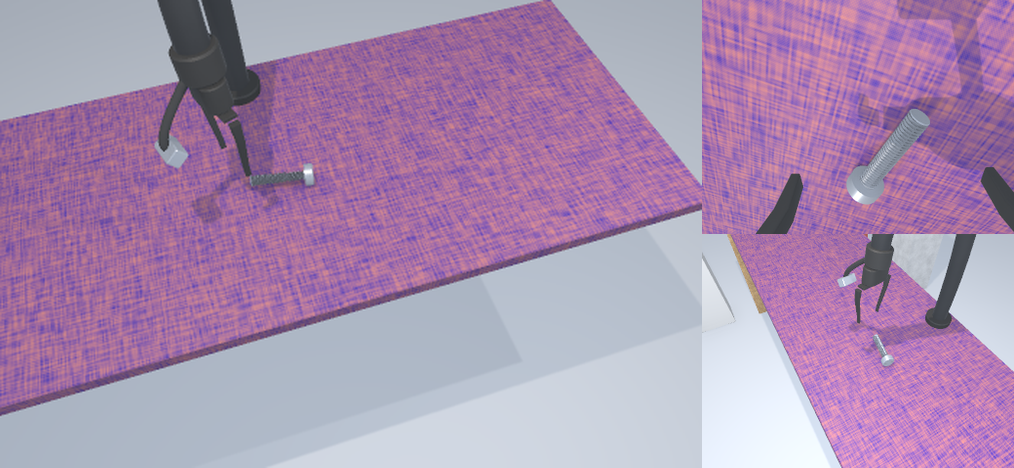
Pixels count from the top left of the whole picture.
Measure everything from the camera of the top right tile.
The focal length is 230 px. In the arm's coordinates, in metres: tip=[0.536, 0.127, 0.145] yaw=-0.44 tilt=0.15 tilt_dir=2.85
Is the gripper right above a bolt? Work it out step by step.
Bolt: pixel (885, 159)
Where the gripper would land: (898, 79)
Error right in the image ~ -0.007 m
Error up in the image ~ -0.064 m
Image right, in the arm's axes = (cos(yaw), sin(yaw)) = (cos(-0.44), sin(-0.44)) = (0.905, -0.426)
Image up, in the arm's axes = (-sin(yaw), cos(yaw)) = (0.426, 0.905)
Move = error right * image right + error up * image up = -0.007 * (0.905, -0.426) + (-0.064) * (0.426, 0.905) = (-0.034, -0.055) m
Target = tip + move = (0.536, 0.127) + (-0.034, -0.055) = (0.502, 0.072) m
Distance to move = sqrt((-0.034)**2 + (-0.055)**2) = 0.065 m
Lined up (within 0.02 m)? 0.065 >= 0.02, so no
